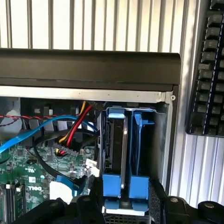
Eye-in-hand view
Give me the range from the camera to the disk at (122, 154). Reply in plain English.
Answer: Relative to the camera, the disk at (122, 154) sits at a depth of 205 millimeters.
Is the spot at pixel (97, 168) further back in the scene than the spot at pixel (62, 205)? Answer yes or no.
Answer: yes
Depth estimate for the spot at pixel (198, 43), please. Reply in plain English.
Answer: The image puts the spot at pixel (198, 43) at a depth of 325 millimeters.
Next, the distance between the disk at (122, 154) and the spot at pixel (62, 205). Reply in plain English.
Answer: Taking depth into account, the disk at (122, 154) and the spot at pixel (62, 205) are 119 millimeters apart.
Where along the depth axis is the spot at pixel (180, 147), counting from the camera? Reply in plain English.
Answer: From the viewpoint of this photo, the spot at pixel (180, 147) is 358 millimeters away.
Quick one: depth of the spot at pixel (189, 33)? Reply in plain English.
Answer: In camera coordinates, the spot at pixel (189, 33) has a depth of 330 millimeters.
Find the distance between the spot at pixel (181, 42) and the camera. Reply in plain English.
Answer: The spot at pixel (181, 42) sits 333 millimeters from the camera.
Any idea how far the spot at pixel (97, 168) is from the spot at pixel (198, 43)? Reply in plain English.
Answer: Straight-line distance, the spot at pixel (97, 168) to the spot at pixel (198, 43): 277 millimeters.
